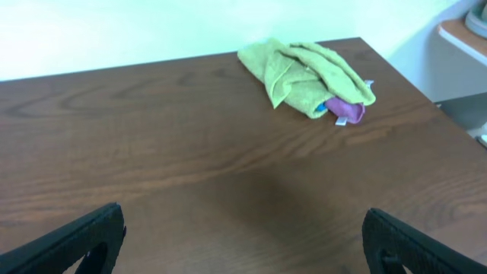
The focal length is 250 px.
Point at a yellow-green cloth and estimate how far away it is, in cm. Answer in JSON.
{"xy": [307, 75], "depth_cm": 49.8}
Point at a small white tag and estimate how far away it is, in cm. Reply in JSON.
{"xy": [342, 120], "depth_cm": 49.3}
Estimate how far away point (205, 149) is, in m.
0.45
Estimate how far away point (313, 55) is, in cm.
50.7
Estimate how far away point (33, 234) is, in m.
0.34
